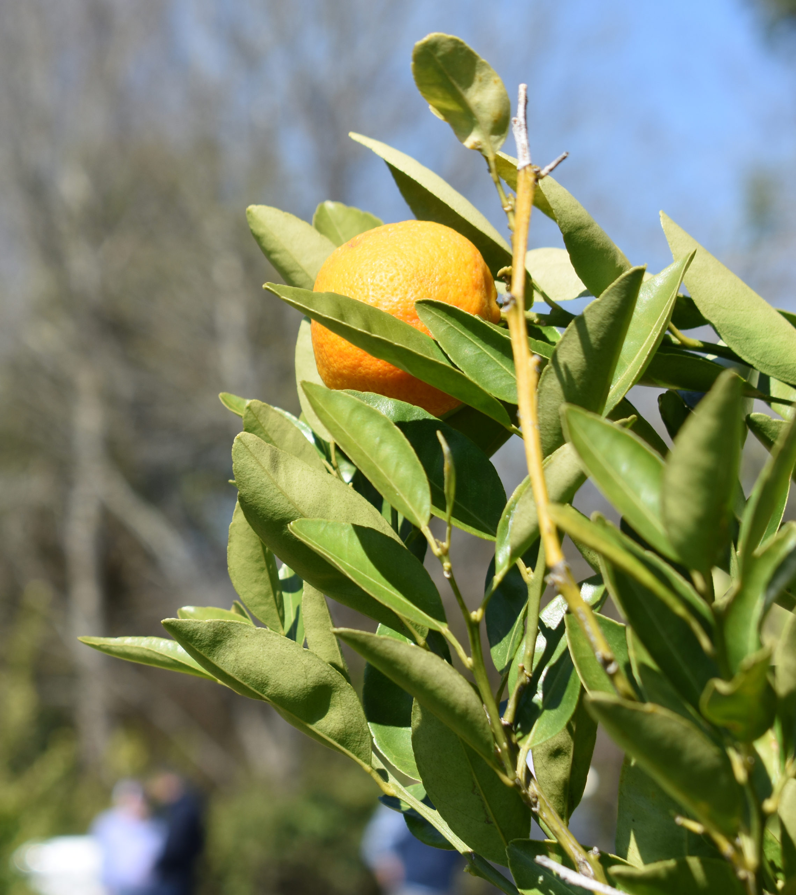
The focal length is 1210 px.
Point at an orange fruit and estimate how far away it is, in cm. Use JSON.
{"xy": [395, 293], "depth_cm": 42.5}
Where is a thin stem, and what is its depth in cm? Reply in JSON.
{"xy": [533, 432], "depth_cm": 34.3}
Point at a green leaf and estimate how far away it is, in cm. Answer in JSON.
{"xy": [391, 344], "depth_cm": 37.9}
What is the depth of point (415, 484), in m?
0.375
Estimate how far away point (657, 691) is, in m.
0.320
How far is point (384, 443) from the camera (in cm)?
37.5
